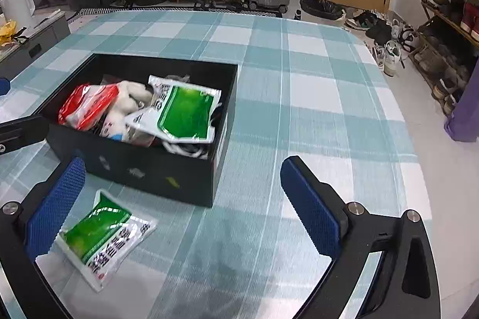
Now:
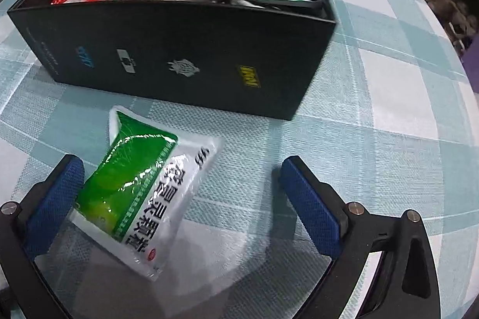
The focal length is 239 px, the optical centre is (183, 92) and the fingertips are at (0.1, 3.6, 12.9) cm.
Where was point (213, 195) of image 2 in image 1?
[150, 248]
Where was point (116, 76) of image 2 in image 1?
[100, 168]
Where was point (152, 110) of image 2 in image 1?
[121, 192]
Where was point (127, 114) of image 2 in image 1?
[105, 194]
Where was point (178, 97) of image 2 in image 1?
[137, 187]
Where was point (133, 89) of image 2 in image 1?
[110, 178]
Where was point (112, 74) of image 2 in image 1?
[97, 167]
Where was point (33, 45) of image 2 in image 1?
[47, 138]
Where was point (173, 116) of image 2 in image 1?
[134, 198]
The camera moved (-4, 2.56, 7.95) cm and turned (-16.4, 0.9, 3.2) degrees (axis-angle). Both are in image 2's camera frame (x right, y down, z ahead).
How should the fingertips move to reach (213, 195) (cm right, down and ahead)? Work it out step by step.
In image 1: (150, 248)
Lens distortion: too large to triangulate
Estimated depth ≈ 11.4 cm
Right of the camera ≈ 1.5 cm
Down from the camera ≈ 5.3 cm
From the fingertips = (right, down, depth) - fingertips = (1.5, 5.3, 11.4) - (0.1, 3.6, 12.9) = (1.4, 1.7, -1.5) cm
Is that point where the fingertips would close? maybe
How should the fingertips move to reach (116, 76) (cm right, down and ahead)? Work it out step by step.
In image 1: (100, 168)
Lens distortion: too large to triangulate
Estimated depth ≈ 14.1 cm
Right of the camera ≈ -4.1 cm
Down from the camera ≈ -0.9 cm
From the fingertips = (right, down, depth) - fingertips = (-4.1, -0.9, 14.1) - (0.1, 3.6, 12.9) = (-4.2, -4.5, 1.2) cm
Is that point where the fingertips would close? no
